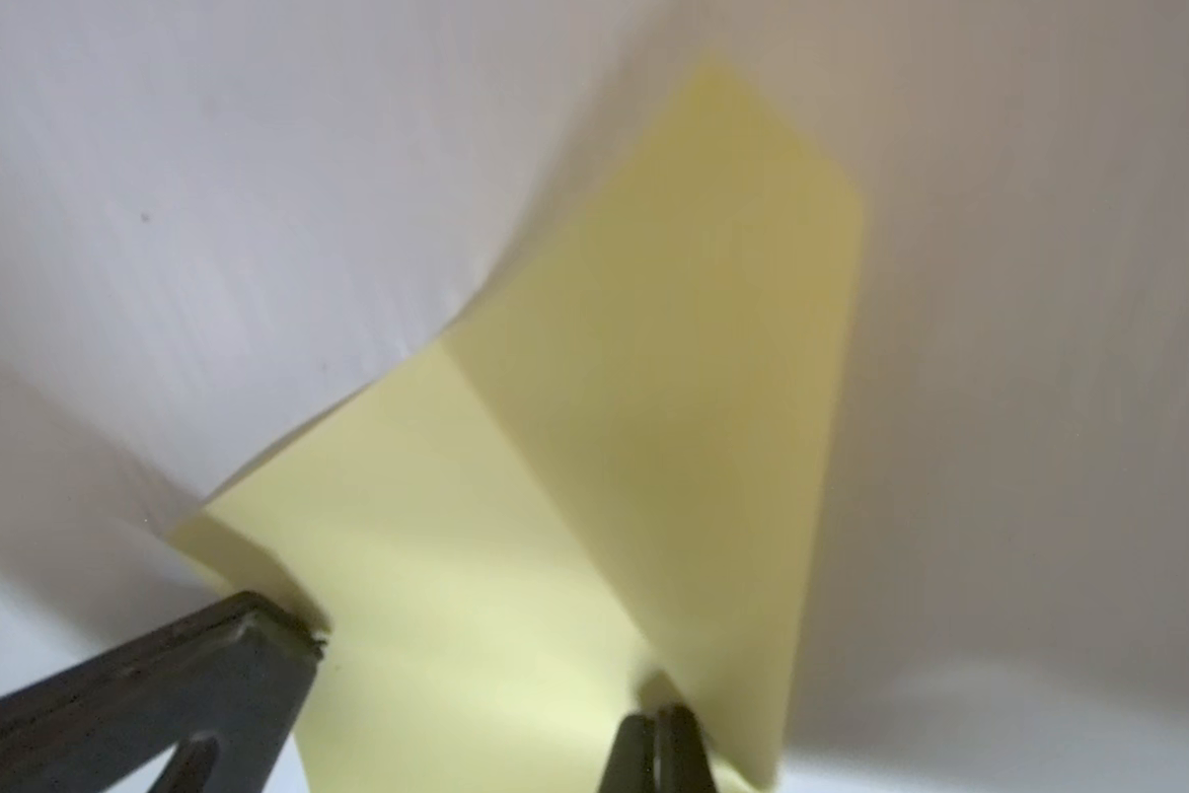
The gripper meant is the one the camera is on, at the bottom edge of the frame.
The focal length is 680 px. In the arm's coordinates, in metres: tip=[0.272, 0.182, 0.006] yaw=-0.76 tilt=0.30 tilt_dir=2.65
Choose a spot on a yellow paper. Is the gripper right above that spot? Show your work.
Yellow paper: pixel (536, 524)
Where the gripper would land: (654, 745)
Offset right in the image ≈ -0.013 m
Offset up in the image ≈ 0.037 m
Image right, in the arm's axes = (cos(yaw), sin(yaw)) = (cos(-0.76), sin(-0.76)) = (0.725, -0.689)
Image up, in the arm's axes = (-sin(yaw), cos(yaw)) = (0.689, 0.725)
Move = offset right × image right + offset up × image up = -0.013 × (0.725, -0.689) + 0.037 × (0.689, 0.725) = (0.016, 0.036) m
New position = tip + move = (0.272, 0.182) + (0.016, 0.036) = (0.288, 0.218) m
Distance to move = √(0.016² + 0.036²) = 0.039 m
Lined up (within 0.02 m)? 0.039 ≥ 0.02, so no
